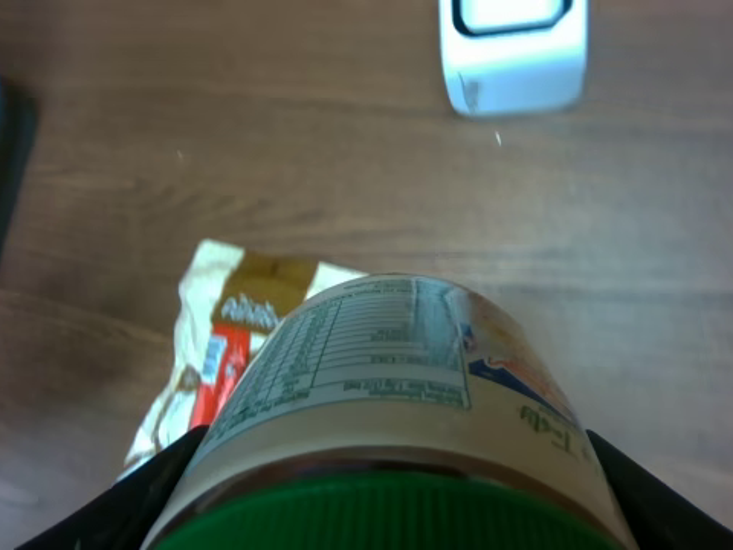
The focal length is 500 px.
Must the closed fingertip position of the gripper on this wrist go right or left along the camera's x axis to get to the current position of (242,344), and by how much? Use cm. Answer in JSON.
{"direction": "left", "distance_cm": 9.5}

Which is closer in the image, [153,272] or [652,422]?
[652,422]

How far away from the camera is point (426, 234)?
0.363 meters

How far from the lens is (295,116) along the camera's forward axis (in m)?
0.412

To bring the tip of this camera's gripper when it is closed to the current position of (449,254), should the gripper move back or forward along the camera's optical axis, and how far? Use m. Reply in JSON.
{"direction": "forward", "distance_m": 0.260}

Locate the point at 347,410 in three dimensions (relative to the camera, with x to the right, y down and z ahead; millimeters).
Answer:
(-2, 18, 67)

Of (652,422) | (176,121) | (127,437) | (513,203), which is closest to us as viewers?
(652,422)

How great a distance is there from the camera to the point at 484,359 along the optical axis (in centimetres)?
7.9

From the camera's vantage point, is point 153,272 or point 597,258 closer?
point 597,258

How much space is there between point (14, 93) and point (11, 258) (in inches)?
6.27

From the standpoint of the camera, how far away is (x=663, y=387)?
30.0 cm

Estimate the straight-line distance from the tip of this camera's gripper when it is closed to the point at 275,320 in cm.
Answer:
28.0

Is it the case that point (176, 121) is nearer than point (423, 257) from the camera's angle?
No

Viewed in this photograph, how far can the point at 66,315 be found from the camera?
457 millimetres

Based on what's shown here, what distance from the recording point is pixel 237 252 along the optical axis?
0.408 metres

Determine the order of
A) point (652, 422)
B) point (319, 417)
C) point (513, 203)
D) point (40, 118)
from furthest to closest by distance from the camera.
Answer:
point (40, 118) > point (513, 203) > point (652, 422) > point (319, 417)

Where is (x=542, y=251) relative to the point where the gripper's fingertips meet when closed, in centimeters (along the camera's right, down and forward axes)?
(11.6, -5.1, 24.0)

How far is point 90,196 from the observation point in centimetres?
46.8

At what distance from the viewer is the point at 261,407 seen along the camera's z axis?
74mm

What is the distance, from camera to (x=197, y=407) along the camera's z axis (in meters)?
0.361

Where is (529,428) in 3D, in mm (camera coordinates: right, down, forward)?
(23, 21, 67)

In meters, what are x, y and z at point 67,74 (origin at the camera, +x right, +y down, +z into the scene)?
(-0.291, -0.197, 0.501)

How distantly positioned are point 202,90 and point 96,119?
0.375 feet

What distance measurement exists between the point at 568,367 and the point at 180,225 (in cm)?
32.9

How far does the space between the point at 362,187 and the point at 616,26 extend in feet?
0.709

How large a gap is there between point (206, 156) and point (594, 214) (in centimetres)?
31.7

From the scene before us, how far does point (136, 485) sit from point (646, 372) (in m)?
0.316
